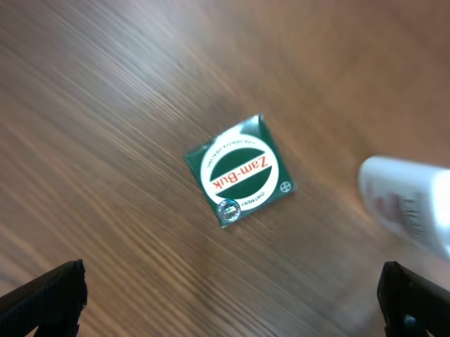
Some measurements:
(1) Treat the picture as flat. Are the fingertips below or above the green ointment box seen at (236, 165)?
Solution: below
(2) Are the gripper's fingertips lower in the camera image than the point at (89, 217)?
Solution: yes
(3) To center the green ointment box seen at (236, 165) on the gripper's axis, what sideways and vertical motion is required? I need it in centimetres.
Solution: 0.1 centimeters right and 2.3 centimeters down
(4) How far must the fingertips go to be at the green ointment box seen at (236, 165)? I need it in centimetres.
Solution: 13.2 centimeters
